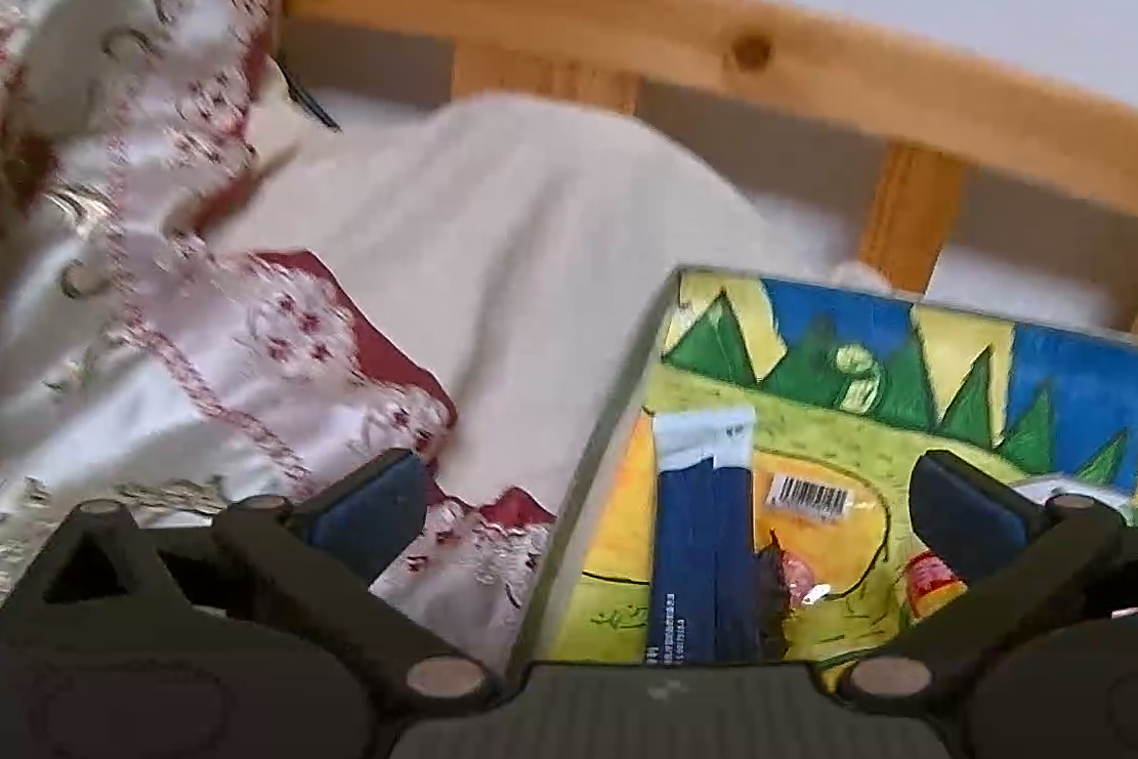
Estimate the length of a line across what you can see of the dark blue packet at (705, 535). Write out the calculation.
Real size ≈ 3.7 cm
Edges: (652, 538), (752, 534)
Size in the image = √((752 - 652)² + (538 - 534)²) = 100 px
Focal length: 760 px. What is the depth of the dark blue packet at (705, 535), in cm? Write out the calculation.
Depth = focal length × real size / size in the image = 760 × 3.7 / 100 = 28.1 cm
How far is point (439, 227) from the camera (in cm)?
34.3
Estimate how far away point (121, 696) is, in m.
0.046
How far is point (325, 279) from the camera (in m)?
0.291
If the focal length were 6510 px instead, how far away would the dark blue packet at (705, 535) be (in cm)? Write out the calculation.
Depth = focal length × real size / size in the image = 6510 × 3.7 / 100 = 240.9 cm
